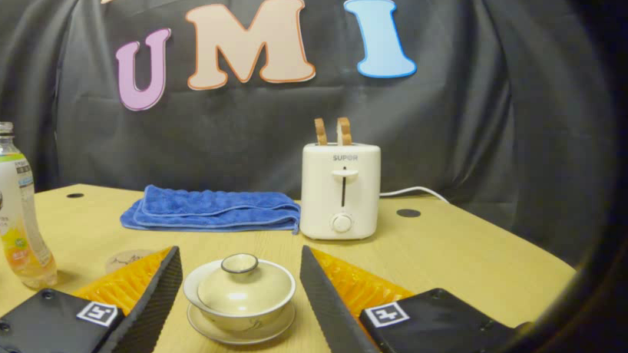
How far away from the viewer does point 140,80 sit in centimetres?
65.6

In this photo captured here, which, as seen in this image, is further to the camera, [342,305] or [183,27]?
[183,27]

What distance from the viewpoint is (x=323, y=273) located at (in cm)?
11.9

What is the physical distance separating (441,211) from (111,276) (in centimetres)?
66.2

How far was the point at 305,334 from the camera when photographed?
193mm

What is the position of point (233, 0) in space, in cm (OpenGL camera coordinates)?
(-22.7, 66.8, -59.1)

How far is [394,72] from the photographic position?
664 mm

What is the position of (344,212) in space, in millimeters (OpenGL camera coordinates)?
(53, -70, -412)

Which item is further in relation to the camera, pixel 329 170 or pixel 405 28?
pixel 405 28

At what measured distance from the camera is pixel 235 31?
61.7cm

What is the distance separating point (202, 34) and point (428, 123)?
2.583 feet

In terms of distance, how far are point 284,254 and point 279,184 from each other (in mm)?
406

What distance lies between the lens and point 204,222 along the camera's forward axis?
0.442 m

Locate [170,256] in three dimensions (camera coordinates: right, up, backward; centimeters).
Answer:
(-7.7, -5.5, -11.5)

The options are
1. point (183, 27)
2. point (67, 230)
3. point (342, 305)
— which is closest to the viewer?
point (342, 305)

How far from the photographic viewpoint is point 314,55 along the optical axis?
0.661 m

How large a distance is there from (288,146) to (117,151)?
0.652 m

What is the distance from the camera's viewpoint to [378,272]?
12.71 inches

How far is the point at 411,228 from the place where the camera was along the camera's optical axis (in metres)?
0.487

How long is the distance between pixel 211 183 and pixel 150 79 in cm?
48.1

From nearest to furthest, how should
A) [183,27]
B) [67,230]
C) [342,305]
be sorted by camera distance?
[342,305] < [67,230] < [183,27]

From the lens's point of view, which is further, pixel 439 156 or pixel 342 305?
pixel 439 156

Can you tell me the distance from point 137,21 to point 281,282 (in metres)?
1.093
